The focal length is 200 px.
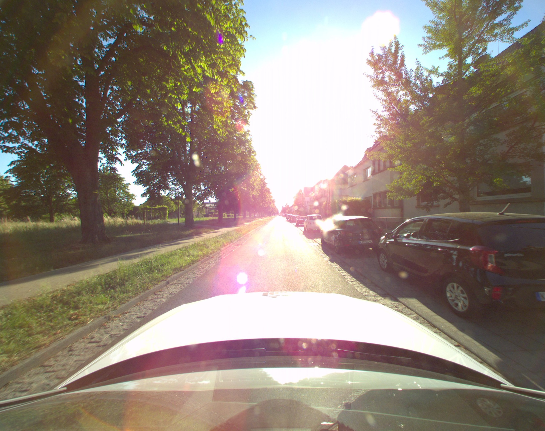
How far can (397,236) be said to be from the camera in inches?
191

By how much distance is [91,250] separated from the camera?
7573 millimetres

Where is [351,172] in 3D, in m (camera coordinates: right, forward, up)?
(9.75, 26.49, 5.40)

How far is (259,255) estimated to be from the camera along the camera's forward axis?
315 inches

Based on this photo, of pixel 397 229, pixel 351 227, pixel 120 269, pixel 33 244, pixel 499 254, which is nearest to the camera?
pixel 499 254

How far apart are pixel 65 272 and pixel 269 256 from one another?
5875mm

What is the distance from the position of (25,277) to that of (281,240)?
388 inches

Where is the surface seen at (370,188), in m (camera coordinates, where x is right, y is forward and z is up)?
(9.74, 21.13, 2.62)

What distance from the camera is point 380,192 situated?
57.8 ft

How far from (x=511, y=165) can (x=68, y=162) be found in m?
17.7

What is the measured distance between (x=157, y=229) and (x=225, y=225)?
10.0m

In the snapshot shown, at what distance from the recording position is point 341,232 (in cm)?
778

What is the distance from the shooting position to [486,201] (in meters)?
9.40

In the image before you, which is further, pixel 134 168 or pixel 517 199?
pixel 134 168

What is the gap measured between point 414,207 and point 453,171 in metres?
6.73

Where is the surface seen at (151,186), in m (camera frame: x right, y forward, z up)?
(-11.84, 19.33, 2.56)

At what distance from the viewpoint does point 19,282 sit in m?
4.68

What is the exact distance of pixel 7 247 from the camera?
8.80 meters

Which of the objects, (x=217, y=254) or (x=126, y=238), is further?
(x=126, y=238)

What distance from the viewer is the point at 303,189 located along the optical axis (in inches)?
3129

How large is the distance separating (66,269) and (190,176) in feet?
47.2

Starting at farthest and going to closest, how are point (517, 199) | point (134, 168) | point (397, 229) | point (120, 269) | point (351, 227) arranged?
1. point (134, 168)
2. point (517, 199)
3. point (351, 227)
4. point (120, 269)
5. point (397, 229)

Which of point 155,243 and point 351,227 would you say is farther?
point 155,243
